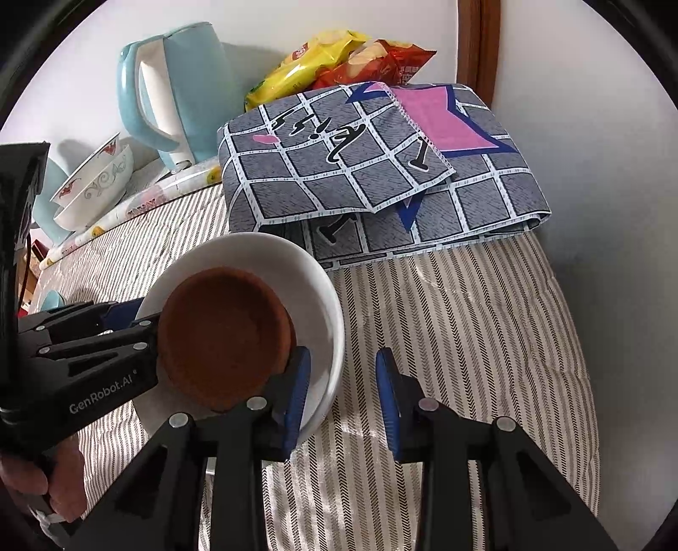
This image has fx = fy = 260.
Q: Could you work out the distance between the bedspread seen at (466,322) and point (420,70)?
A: About 432mm.
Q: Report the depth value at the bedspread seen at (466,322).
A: 157mm, roughly.
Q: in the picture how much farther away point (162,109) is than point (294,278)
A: 58mm.
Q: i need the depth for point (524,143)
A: 276mm, roughly.
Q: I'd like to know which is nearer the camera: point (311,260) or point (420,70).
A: Point (311,260) is closer to the camera.
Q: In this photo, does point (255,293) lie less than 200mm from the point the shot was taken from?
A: yes
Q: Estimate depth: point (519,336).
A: About 147mm from the camera.
